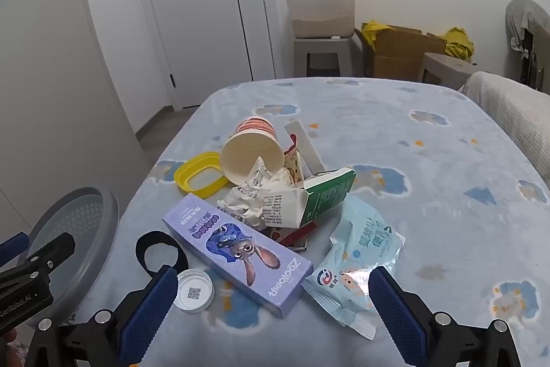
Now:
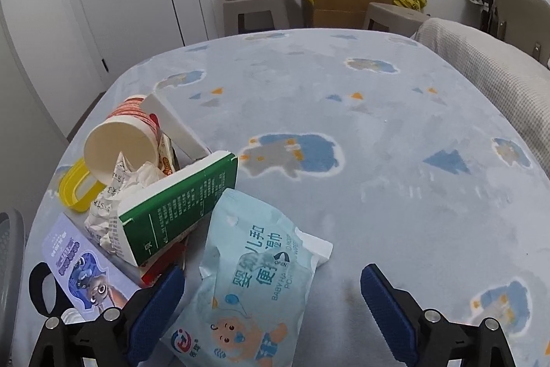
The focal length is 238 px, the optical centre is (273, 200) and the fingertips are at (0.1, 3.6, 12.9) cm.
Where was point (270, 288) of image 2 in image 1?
[378, 249]
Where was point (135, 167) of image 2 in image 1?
[272, 169]
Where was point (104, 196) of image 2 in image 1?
[249, 184]
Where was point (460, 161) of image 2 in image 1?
[490, 195]
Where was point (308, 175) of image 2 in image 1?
[388, 195]
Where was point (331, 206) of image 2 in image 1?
[404, 216]
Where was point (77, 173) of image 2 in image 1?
[191, 167]
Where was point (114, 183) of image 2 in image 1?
[258, 177]
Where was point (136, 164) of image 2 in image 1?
[271, 167]
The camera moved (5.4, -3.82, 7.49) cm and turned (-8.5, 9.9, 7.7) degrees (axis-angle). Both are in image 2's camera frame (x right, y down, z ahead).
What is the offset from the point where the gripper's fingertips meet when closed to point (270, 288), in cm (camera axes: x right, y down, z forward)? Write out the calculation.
Same point in image 1: (378, 249)
Lens distortion: small
Without the rotation = (378, 249) rotated by (8.5, -9.9, -7.7) degrees = (334, 201)
Disparity in y = 201 − 288 = -87 px
Pixels from centre = 201 − 200 = 1 px
Depth = (focal length × move down − pixels from centre × move ahead) ÷ disparity = (238 × (-3.82) − 1 × 7.49) ÷ (-87) = (-909.16 − 7.49) ÷ (-87) = -916.65 ÷ (-87) = 10.5 cm
Right of the camera ≈ -0.2 cm
Down from the camera ≈ 4.1 cm
Offset = (right, down, depth) − fingertips = (-0.2, 4.1, 10.5) − (0.1, 3.6, 12.9) = (-0.3, 0.5, -2.4) cm
Would closing now pinch that exact spot? yes
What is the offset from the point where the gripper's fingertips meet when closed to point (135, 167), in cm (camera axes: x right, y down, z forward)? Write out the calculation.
Same point in image 1: (272, 169)
Lens distortion: too large to triangulate
Depth ≈ 18.3 cm
Right of the camera ≈ -12.1 cm
Down from the camera ≈ -2.9 cm
Offset = (right, down, depth) − fingertips = (-12.1, -2.9, 18.3) − (0.1, 3.6, 12.9) = (-12.2, -6.5, 5.4) cm
Would closing now pinch that exact spot? no
